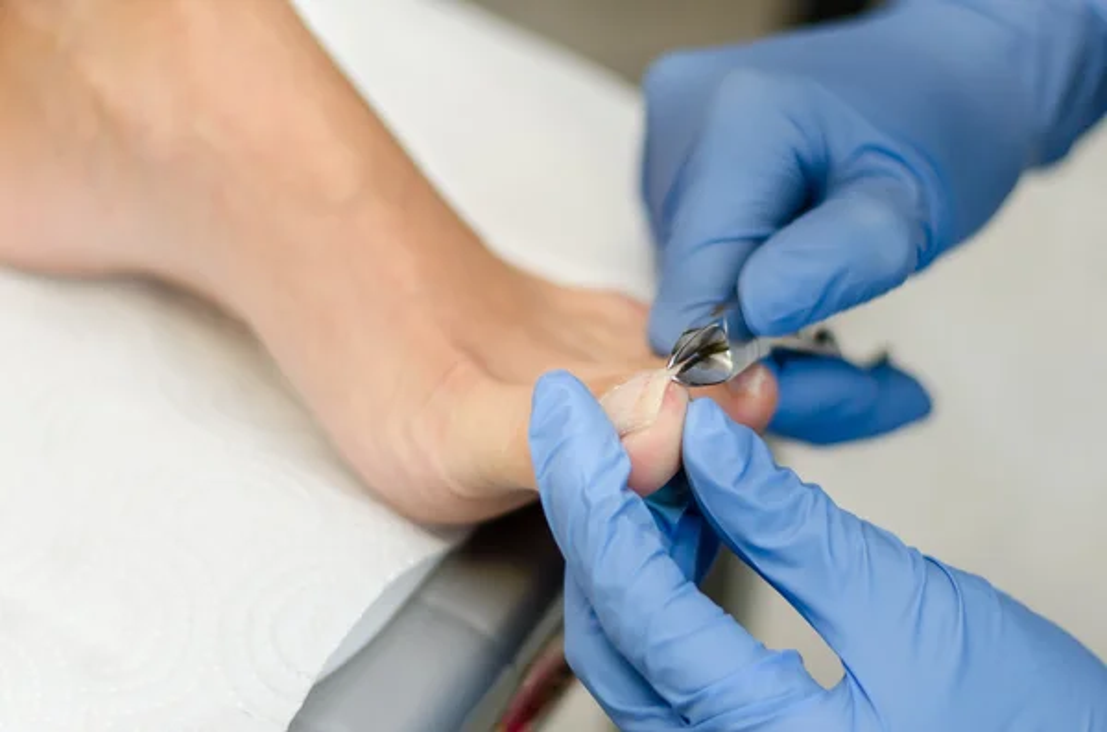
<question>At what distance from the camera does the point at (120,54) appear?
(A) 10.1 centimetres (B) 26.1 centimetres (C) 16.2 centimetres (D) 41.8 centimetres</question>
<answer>(D) 41.8 centimetres</answer>
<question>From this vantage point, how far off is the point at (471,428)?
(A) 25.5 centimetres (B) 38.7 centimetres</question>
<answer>(B) 38.7 centimetres</answer>
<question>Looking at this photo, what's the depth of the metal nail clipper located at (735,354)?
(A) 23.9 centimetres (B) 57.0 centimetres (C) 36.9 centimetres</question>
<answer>(C) 36.9 centimetres</answer>
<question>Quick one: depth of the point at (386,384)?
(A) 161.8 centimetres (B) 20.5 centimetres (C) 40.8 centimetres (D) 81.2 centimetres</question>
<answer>(C) 40.8 centimetres</answer>
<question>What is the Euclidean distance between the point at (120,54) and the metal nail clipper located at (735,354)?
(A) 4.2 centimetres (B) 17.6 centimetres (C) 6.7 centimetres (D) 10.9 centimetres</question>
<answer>(B) 17.6 centimetres</answer>
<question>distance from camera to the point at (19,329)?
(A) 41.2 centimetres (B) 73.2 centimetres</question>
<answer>(A) 41.2 centimetres</answer>
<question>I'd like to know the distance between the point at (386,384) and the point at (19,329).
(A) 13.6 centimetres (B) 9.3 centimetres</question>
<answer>(B) 9.3 centimetres</answer>
